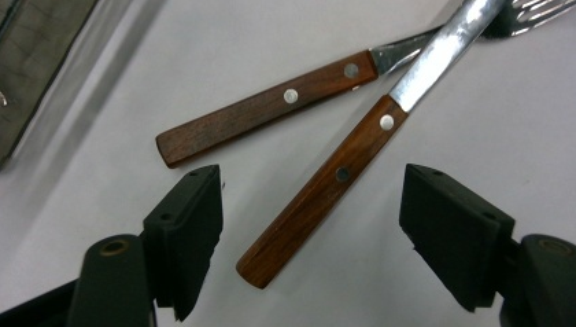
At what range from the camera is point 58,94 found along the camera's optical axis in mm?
136

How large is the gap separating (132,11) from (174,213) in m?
0.113

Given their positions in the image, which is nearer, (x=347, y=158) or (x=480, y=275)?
(x=480, y=275)

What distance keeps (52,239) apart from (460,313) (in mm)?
192

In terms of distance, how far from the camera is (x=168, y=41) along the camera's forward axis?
0.134m

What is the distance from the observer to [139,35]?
13.4 cm

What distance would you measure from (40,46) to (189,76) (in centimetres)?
5.8

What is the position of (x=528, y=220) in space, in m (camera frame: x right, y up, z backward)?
(0.107, -0.025, -0.131)

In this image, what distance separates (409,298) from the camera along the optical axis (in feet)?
0.440

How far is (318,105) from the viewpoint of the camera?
5.17 inches

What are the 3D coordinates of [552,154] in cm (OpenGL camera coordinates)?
(11.6, 0.4, -13.0)

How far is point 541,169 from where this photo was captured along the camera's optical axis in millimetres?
130

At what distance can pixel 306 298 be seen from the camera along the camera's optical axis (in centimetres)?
13.5

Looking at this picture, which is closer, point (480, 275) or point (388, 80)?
point (480, 275)

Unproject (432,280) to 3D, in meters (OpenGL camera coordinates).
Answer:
(0.065, -0.053, -0.134)

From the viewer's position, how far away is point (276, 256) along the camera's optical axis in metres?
0.127

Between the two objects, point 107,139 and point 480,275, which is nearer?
point 480,275

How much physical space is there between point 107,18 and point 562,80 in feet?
0.666

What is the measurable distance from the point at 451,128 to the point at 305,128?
0.065m

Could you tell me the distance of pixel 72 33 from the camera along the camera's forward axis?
0.129 m

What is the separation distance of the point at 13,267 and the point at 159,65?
11.8 cm
